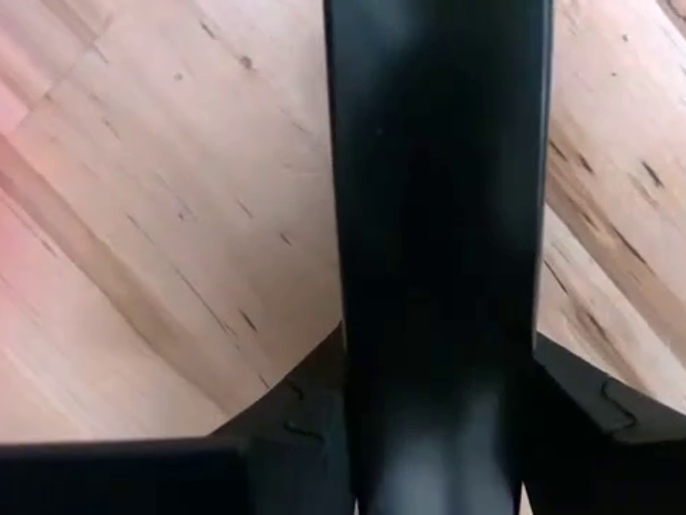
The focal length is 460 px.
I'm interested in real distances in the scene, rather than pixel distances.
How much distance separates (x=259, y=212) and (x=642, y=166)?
0.08 metres

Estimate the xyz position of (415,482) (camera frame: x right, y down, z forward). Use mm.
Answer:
(11, 33, 66)

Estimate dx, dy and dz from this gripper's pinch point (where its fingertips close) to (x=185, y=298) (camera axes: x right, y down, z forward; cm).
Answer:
(-5.9, -0.9, 0.7)

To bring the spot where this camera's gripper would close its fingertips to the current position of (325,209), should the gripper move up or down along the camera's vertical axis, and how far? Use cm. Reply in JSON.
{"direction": "up", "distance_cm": 2.9}

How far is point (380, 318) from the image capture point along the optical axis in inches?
2.36

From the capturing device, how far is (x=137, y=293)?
0.12m

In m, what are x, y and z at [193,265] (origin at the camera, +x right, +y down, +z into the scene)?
(-0.034, 0.002, 0.112)

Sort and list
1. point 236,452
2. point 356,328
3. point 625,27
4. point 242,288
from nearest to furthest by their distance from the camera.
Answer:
point 236,452 → point 356,328 → point 625,27 → point 242,288

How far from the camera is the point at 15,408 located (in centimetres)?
12.9

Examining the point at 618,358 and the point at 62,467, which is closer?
the point at 62,467

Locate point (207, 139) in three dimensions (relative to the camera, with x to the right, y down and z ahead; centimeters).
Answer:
(-2.9, -2.6, 10.6)

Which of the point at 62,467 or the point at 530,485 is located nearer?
the point at 62,467

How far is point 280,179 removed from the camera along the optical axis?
0.342 ft

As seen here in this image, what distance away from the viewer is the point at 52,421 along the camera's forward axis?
12.8 centimetres

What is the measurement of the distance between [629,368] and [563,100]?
61 millimetres

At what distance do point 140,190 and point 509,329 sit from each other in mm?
89

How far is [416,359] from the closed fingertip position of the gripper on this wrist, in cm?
4.9

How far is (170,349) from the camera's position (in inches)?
4.63

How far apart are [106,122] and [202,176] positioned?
2.5 cm

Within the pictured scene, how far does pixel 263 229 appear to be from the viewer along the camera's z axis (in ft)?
0.35

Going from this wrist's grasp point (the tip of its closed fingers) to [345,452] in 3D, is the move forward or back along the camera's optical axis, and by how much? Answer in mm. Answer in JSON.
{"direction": "back", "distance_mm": 34}

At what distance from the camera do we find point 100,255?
116 millimetres

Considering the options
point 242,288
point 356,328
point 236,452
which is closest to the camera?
point 236,452

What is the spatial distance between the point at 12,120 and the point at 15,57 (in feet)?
0.04

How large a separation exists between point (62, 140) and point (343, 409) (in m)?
0.09

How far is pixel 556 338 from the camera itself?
10.0 centimetres
